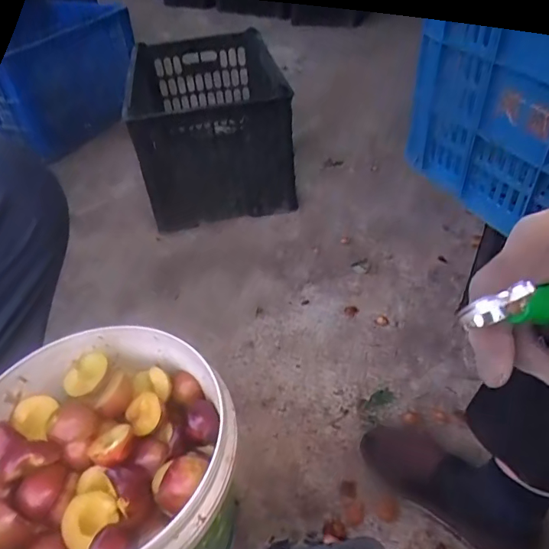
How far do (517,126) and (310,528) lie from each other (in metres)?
0.55

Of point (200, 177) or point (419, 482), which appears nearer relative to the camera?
point (419, 482)

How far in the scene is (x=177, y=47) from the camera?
1167 millimetres

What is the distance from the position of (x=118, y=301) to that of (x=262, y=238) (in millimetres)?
376

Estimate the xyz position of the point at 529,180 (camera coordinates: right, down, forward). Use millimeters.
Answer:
(300, -111, 546)

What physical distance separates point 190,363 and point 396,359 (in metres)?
0.42

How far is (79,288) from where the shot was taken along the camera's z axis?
0.96 metres

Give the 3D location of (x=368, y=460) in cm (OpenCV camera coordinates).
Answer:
(13.7, 27.1, 67.7)

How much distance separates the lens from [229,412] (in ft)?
1.53

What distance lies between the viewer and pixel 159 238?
1.06m

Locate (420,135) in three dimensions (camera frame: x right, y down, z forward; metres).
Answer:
(0.186, -0.178, 0.594)

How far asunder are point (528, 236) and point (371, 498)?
517 millimetres

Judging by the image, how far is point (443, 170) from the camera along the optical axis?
640 millimetres

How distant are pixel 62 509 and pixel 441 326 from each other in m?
0.69

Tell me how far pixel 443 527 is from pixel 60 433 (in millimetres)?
480

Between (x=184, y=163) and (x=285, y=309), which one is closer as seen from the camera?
(x=285, y=309)

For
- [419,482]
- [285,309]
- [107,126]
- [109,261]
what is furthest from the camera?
[107,126]

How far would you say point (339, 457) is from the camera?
0.68m

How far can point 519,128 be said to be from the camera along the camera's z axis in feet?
1.73

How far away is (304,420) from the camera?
2.407 ft

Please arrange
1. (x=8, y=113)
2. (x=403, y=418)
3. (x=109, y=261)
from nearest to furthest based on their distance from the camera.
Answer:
1. (x=403, y=418)
2. (x=109, y=261)
3. (x=8, y=113)

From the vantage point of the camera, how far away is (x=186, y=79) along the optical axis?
1.24 m

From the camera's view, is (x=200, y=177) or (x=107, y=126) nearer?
(x=200, y=177)
